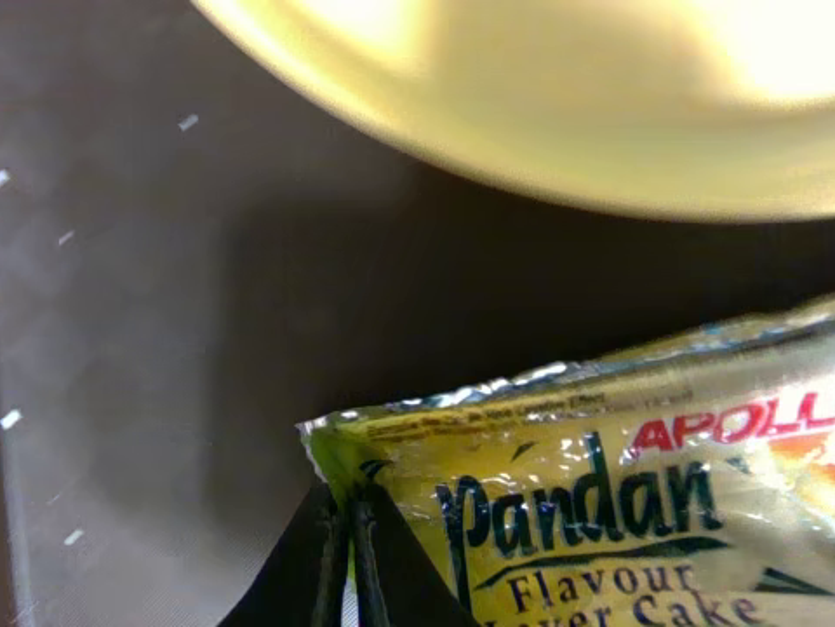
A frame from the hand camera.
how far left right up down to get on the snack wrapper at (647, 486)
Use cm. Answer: right: 4.8 centimeters; up: 1.0 centimeters
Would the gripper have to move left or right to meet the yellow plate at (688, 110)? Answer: right
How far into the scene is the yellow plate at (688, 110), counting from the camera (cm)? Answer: ~8.1 centimeters
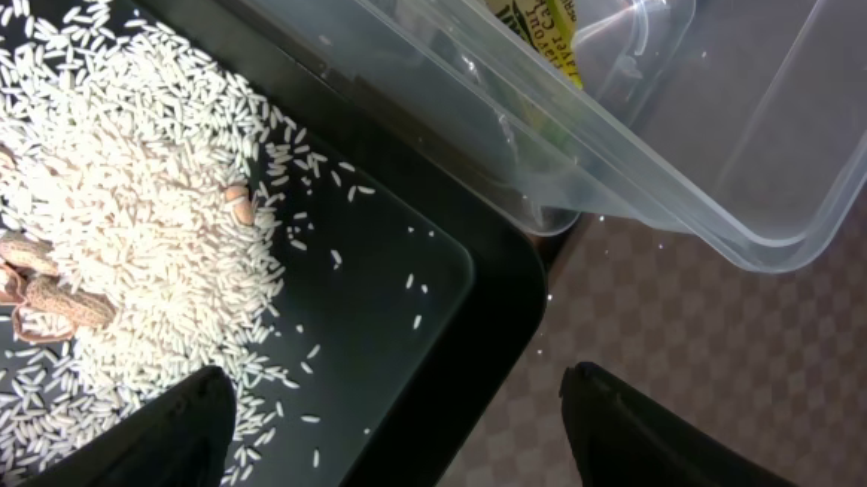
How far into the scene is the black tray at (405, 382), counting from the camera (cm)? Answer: ~20.4 centimeters
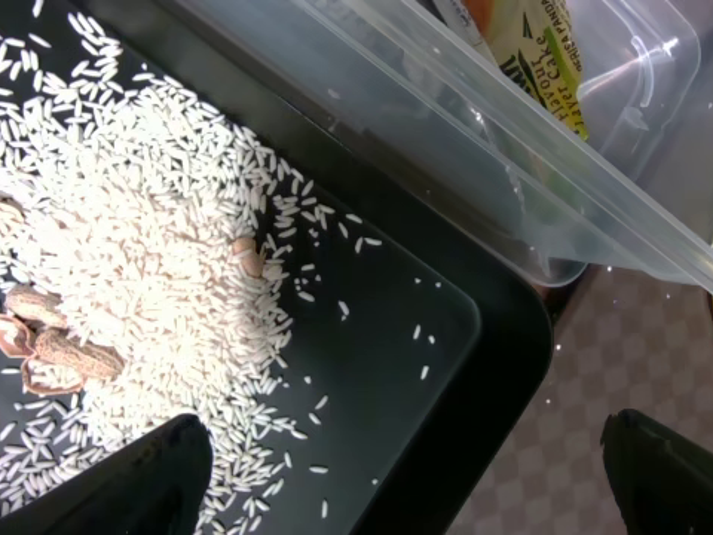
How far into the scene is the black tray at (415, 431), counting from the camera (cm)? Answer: ~20.4 centimeters
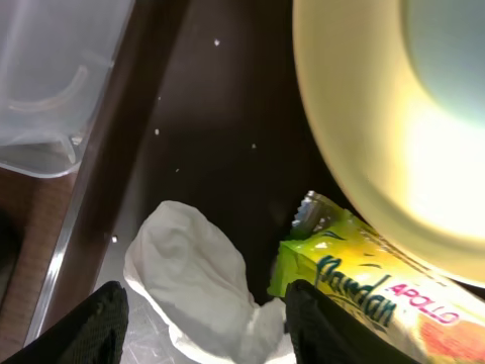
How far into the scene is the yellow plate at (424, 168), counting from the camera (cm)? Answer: ~12.8 centimeters
